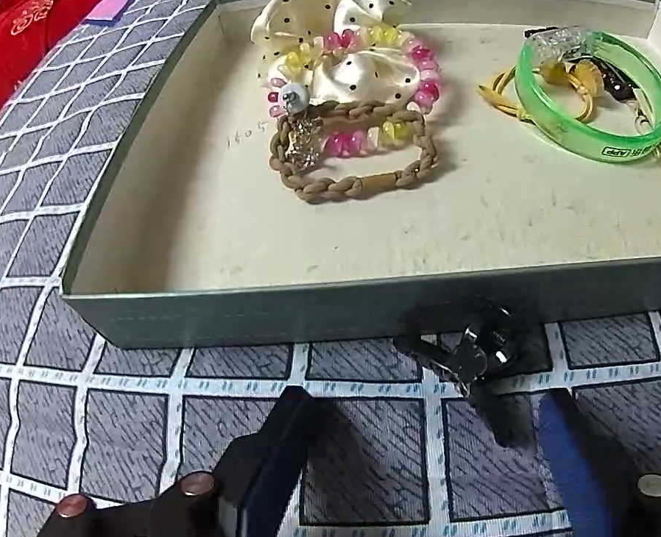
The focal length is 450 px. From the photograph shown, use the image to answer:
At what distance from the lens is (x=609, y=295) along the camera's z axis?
4.36 inches

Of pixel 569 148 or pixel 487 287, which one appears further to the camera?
pixel 569 148

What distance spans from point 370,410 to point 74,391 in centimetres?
10.7

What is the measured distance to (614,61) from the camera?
178mm

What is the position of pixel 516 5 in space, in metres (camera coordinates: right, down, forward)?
(0.105, -0.164, 0.227)

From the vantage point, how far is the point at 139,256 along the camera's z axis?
16.3cm

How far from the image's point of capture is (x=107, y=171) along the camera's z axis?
15.2cm

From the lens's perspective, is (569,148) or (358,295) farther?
(569,148)

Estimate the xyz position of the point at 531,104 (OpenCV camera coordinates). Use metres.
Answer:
(0.080, -0.070, 0.166)

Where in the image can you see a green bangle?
[594, 99]

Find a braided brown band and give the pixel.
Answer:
(347,158)

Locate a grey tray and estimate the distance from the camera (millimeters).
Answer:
[464,300], 113 millimeters

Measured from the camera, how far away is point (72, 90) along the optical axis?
0.280 meters

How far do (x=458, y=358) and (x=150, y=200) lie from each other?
0.134 metres

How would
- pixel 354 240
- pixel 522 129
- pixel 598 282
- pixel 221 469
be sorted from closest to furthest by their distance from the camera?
pixel 221 469, pixel 598 282, pixel 354 240, pixel 522 129

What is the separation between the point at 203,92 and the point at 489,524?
0.743ft

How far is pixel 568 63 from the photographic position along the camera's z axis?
0.597 ft

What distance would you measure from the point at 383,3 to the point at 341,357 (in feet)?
0.541

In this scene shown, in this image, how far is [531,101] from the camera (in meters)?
0.166

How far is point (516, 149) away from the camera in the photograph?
170 mm

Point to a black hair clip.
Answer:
(473, 353)
